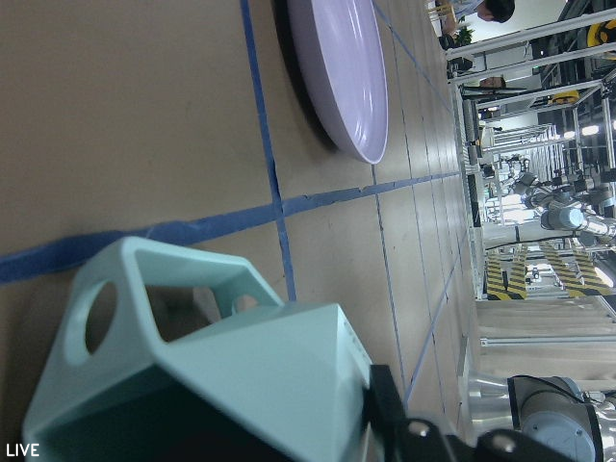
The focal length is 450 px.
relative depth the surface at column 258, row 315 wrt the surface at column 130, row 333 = 48mm.
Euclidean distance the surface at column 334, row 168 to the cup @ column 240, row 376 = 274mm.
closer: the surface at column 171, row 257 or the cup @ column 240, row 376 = The cup @ column 240, row 376.
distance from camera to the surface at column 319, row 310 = 163mm.
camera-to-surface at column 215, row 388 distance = 99mm.
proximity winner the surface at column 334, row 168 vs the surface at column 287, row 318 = The surface at column 287, row 318.
